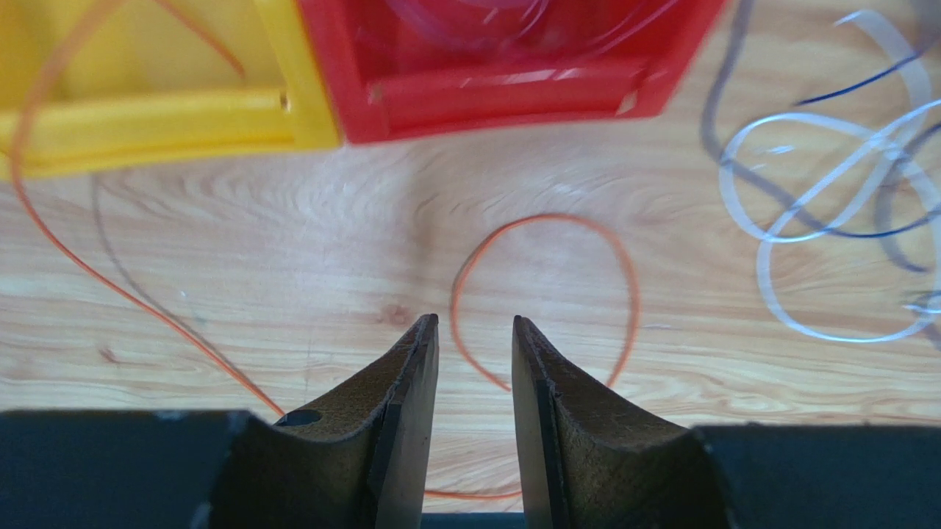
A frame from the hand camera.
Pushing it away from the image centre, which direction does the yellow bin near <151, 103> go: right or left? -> left
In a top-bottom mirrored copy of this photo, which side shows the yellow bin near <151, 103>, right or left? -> left
